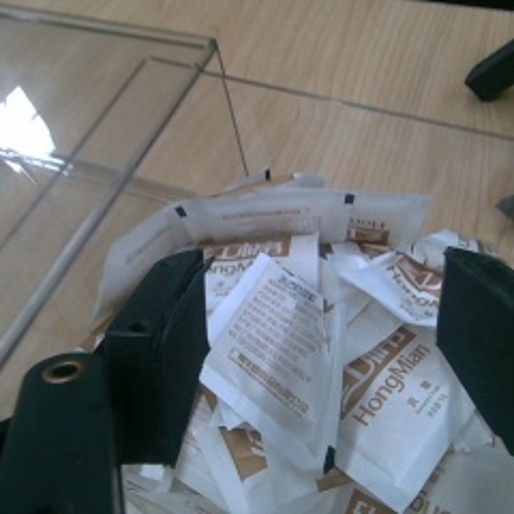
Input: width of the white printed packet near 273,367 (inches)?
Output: The physical width of the white printed packet near 273,367 comes out to 1.6 inches.
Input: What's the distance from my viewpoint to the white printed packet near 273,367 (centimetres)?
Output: In camera coordinates, the white printed packet near 273,367 has a depth of 14.6 centimetres.
